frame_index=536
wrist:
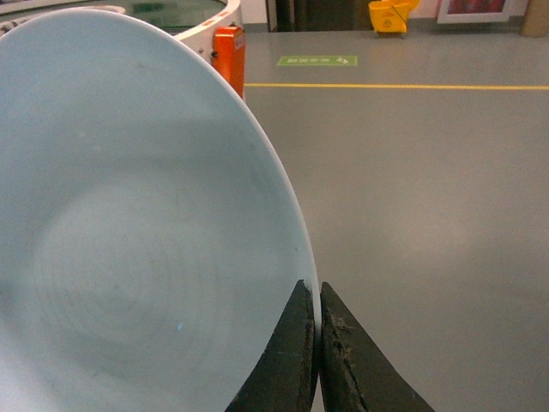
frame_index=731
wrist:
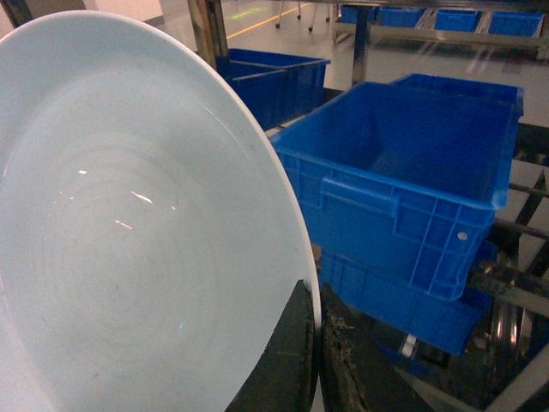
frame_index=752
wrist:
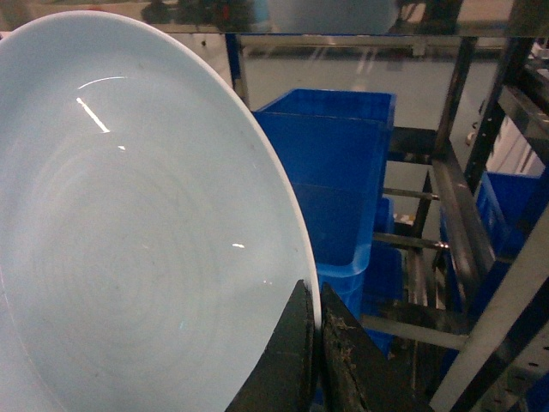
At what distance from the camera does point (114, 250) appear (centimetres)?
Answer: ~13.2 cm
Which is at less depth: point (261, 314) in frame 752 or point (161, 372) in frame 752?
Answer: point (261, 314) in frame 752
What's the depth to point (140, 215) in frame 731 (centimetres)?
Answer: ~12.6 cm
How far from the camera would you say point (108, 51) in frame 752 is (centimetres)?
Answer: ~10.9 cm
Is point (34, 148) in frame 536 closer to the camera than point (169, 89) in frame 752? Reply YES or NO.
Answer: NO
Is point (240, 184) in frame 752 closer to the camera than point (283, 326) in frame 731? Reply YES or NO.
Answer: NO
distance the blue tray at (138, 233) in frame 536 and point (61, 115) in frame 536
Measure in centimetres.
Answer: ~5.3 cm
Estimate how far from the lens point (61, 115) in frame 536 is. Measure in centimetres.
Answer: ~13.0 cm
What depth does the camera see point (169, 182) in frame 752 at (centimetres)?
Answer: ~11.8 cm
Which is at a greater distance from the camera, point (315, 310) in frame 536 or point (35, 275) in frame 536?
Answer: point (35, 275) in frame 536
